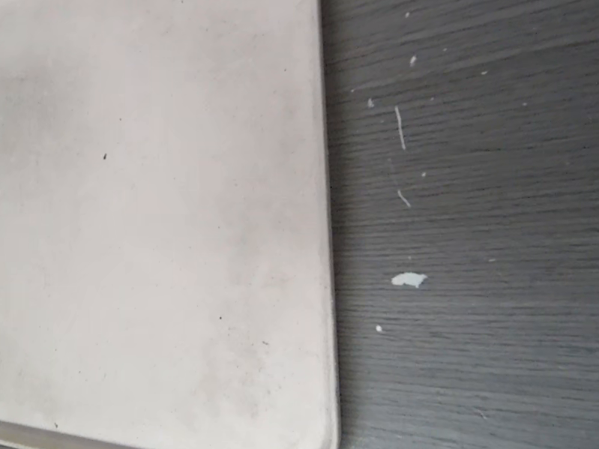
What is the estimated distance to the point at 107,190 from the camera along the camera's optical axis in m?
0.267

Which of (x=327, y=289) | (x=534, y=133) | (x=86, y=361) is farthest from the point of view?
(x=86, y=361)

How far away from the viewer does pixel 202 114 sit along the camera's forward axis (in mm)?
245

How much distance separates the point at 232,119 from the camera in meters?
0.239

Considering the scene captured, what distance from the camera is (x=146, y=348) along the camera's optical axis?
256 mm

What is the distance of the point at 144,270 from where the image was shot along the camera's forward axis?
0.256m

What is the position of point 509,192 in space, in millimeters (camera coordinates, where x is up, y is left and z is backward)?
(11, -74, -198)

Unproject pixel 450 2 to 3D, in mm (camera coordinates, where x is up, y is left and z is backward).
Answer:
(79, -56, -206)

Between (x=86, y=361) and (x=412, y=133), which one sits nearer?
(x=412, y=133)

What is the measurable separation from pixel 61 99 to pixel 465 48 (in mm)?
216

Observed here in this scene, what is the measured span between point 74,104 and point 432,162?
7.81 inches

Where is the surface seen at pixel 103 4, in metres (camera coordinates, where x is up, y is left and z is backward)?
(0.114, 0.110, -0.269)

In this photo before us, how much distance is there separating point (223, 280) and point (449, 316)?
10.1cm

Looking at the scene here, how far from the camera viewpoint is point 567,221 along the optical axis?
0.191 metres

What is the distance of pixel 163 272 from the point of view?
9.94 inches

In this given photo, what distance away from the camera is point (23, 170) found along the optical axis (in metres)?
0.292

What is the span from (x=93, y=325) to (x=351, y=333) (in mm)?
147

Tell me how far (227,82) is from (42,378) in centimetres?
19.9

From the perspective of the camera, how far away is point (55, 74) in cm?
28.2

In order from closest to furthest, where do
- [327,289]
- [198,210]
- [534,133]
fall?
1. [534,133]
2. [327,289]
3. [198,210]

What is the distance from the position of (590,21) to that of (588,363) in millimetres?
108

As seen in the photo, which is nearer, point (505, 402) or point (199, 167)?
point (505, 402)
